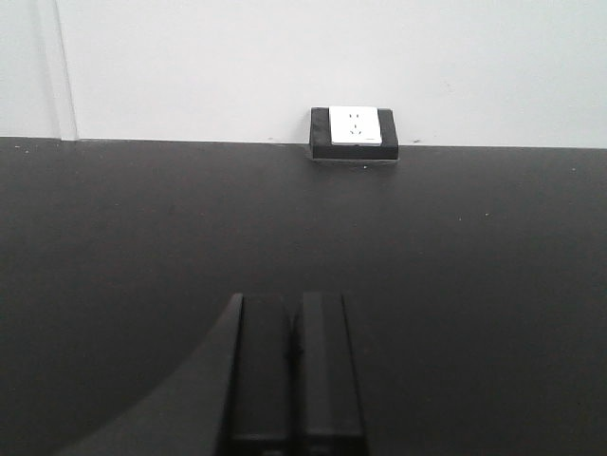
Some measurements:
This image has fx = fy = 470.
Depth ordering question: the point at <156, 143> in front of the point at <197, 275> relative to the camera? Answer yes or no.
no
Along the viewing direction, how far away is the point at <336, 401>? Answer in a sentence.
Along the camera's viewing axis, the point at <336, 401> is 8.0 cm out.
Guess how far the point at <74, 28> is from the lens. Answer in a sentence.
Judging by eye, the point at <74, 28> is 78.8 cm from the camera.
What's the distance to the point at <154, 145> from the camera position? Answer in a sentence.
The point at <154, 145> appears at a camera distance of 82.2 cm.
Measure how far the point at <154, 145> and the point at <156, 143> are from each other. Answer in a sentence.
The point at <154, 145> and the point at <156, 143> sit about 1.4 cm from each other.
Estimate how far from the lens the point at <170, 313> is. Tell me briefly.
The point at <170, 313> is at a depth of 40.2 cm.
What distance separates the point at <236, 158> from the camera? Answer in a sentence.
In camera coordinates, the point at <236, 158> has a depth of 78.0 cm.
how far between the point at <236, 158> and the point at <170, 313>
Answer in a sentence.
The actual distance between the point at <236, 158> and the point at <170, 313> is close to 41.6 cm.
